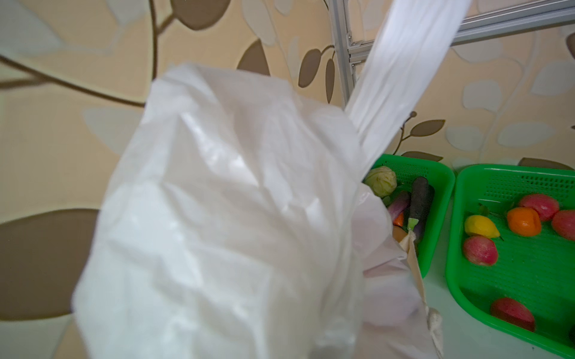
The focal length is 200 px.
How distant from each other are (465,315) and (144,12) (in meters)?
0.685

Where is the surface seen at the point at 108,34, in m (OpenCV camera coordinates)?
(-0.165, -0.125, 0.185)

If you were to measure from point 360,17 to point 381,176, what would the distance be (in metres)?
0.388

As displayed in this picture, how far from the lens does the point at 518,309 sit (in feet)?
1.142

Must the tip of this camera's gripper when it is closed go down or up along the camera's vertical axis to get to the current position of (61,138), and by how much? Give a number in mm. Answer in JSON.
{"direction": "up", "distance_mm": 84}

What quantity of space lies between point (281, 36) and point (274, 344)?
1.378ft

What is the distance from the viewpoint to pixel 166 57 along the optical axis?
22.4 cm

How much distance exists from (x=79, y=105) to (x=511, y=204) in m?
0.815

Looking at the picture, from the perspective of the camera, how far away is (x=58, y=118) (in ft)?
0.553

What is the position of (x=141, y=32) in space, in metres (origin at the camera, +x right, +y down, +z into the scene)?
(-0.149, -0.140, 0.203)

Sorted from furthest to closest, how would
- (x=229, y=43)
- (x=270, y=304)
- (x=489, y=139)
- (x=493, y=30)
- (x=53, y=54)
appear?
(x=489, y=139)
(x=493, y=30)
(x=229, y=43)
(x=53, y=54)
(x=270, y=304)

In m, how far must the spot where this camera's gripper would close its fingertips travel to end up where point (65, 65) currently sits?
0.243

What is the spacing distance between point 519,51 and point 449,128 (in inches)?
6.76

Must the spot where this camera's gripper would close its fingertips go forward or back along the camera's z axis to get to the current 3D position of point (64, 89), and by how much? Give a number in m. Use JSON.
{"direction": "forward", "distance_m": 0.075}

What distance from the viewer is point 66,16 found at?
0.536 feet

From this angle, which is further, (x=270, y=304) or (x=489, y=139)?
(x=489, y=139)

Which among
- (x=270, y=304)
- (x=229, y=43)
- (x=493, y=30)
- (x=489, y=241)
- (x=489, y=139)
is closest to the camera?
(x=270, y=304)

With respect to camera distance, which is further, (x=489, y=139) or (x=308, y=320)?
(x=489, y=139)

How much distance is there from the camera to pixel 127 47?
0.645 ft

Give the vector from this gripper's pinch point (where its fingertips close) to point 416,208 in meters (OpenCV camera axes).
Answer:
(0.331, 0.020, 0.419)

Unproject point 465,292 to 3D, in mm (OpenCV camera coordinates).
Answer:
(377, 224, 423)

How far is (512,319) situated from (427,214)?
0.220 metres

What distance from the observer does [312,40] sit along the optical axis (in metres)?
0.438

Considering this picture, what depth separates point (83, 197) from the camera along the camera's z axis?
18.7 centimetres

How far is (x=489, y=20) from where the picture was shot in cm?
35.3

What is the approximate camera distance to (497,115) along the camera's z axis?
44.7cm

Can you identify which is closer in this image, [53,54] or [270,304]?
[270,304]
